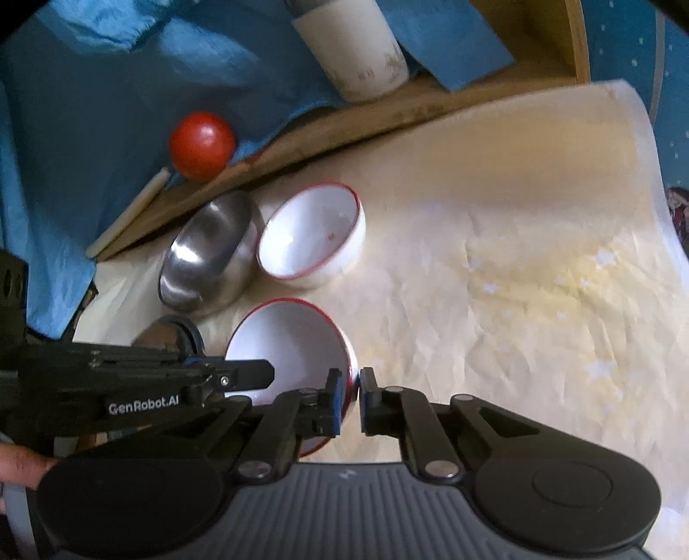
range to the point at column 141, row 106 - 253 millimeters
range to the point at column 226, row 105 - 263 millimeters
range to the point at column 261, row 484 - 51 millimeters
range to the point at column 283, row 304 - 163 millimeters
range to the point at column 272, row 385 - 170 millimeters
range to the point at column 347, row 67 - 194 millimeters
